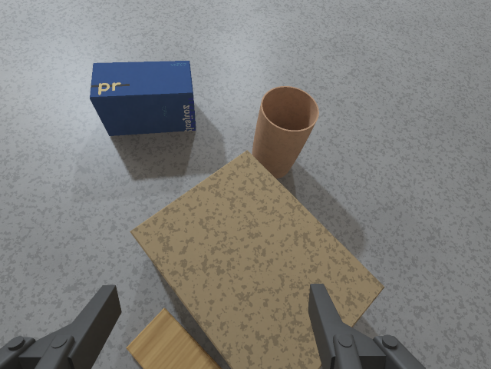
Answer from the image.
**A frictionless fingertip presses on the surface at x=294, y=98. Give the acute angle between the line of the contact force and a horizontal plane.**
0 degrees.

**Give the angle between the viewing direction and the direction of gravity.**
28 degrees.

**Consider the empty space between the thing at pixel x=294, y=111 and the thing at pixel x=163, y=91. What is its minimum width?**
55 mm.

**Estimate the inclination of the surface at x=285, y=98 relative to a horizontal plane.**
90 degrees.

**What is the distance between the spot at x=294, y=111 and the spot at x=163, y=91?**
103 mm.

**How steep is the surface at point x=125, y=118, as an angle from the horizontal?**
90 degrees.

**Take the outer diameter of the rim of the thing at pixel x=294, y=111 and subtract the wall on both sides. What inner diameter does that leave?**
39 mm.

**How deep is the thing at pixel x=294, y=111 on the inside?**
68 mm.

